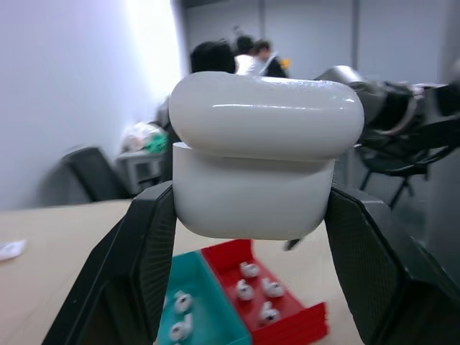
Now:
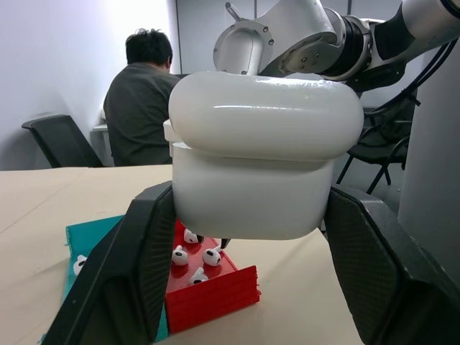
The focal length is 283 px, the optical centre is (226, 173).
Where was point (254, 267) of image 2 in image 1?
[321, 303]
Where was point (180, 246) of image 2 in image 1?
[242, 282]
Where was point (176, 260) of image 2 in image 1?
[242, 295]
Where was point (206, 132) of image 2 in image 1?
moved
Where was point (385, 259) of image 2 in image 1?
on the gripper
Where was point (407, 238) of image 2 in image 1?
on the gripper
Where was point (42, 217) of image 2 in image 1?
hidden
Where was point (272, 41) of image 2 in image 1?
hidden
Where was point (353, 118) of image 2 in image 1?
on the gripper
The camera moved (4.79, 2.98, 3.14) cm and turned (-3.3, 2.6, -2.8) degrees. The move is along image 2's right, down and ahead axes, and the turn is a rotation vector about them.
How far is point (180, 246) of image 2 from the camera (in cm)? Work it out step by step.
In image 1: (242, 282)
Lens distortion: small
Corrected for the turn = (242, 282) rotated by (3.3, -2.6, 2.8) degrees = (224, 264)
Shift in x = 224 - 180 = 44 px
Pixels from centre = 224 - 226 = -2 px
Depth = (focal length * move right - pixels from centre * move ahead) / shift = (283 * 4.79 - (-2) * 3.14) / 44 = (1355.57 - (-6.28)) / 44 = 1361.85 / 44 = 31.0 cm
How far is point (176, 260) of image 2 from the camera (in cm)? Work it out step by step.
In image 1: (242, 295)
Lens distortion: small
Corrected for the turn = (242, 295) rotated by (3.3, -2.6, 2.8) degrees = (223, 276)
Shift in x = 223 - 176 = 47 px
Pixels from centre = 223 - 226 = -3 px
Depth = (focal length * move right - pixels from centre * move ahead) / shift = (283 * 4.79 - (-3) * 3.14) / 47 = (1355.57 - (-9.42)) / 47 = 1364.99 / 47 = 29.0 cm
